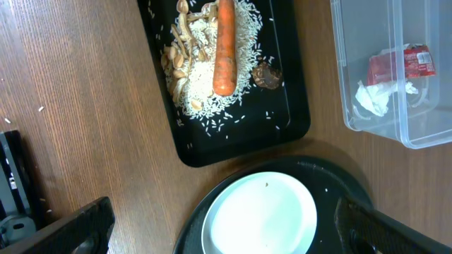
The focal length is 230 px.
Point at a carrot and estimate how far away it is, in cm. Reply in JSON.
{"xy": [225, 49], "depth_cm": 27.7}
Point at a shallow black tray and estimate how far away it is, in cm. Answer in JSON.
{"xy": [233, 141], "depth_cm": 33.7}
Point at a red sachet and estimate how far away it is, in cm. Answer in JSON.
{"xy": [419, 63], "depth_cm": 35.7}
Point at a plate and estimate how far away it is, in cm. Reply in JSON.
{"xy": [261, 216], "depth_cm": 36.5}
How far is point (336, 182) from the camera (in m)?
0.39
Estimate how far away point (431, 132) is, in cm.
31.7
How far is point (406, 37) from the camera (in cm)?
37.7
